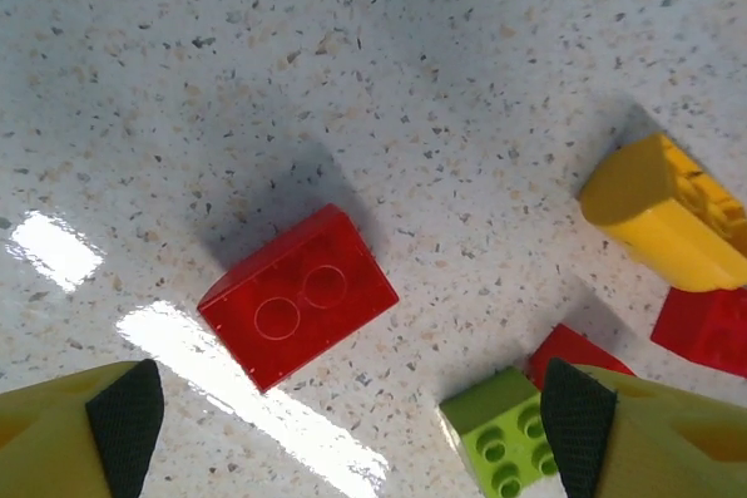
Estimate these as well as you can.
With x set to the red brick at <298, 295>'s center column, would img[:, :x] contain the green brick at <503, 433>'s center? no
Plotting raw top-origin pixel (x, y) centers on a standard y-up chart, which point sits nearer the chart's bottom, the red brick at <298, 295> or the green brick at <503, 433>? the red brick
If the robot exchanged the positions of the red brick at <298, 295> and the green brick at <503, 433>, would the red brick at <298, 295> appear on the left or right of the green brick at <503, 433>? right
